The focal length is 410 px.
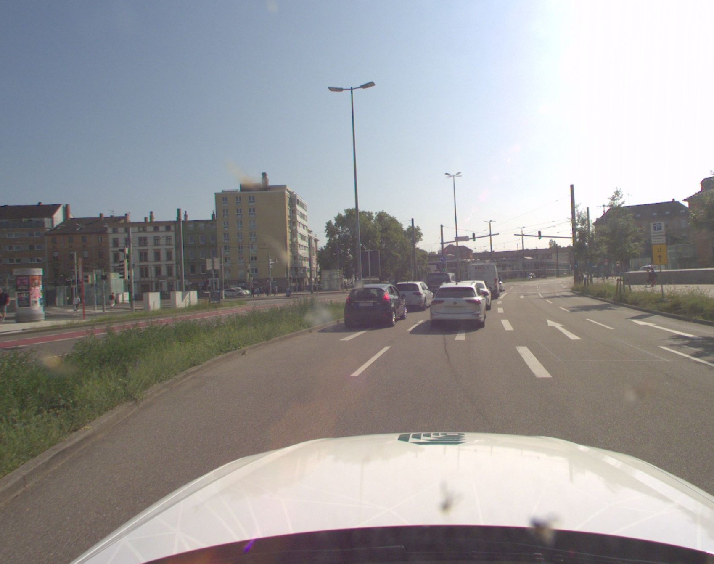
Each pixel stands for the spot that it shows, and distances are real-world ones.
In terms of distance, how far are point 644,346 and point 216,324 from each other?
1063cm

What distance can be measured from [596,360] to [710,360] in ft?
6.44

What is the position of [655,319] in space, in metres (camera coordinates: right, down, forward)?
(10.20, 1.29, 12.46)

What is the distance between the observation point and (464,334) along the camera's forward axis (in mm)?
10991

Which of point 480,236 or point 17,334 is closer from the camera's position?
point 17,334

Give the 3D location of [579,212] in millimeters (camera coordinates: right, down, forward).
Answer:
(18613, -5717, 31441)

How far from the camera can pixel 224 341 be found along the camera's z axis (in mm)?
9224

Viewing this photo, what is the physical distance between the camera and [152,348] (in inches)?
291

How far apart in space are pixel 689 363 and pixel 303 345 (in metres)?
8.13

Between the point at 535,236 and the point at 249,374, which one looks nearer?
the point at 249,374

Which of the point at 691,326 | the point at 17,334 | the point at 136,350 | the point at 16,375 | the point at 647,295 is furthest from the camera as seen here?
the point at 17,334

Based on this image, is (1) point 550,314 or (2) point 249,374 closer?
(2) point 249,374

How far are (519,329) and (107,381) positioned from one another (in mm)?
9673

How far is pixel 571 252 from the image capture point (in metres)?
32.2

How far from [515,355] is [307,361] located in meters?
4.03

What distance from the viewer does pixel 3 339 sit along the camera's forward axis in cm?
1728

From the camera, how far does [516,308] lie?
1930 cm

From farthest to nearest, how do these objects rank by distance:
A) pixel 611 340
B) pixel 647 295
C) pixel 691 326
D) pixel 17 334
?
pixel 17 334 → pixel 647 295 → pixel 691 326 → pixel 611 340

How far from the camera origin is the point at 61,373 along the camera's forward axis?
593cm

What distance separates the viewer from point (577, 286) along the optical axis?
114 ft

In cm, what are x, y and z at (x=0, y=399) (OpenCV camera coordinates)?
(-420, 140, 575)

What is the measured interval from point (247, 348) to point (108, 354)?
8.82 ft

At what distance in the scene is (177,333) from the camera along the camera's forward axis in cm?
965
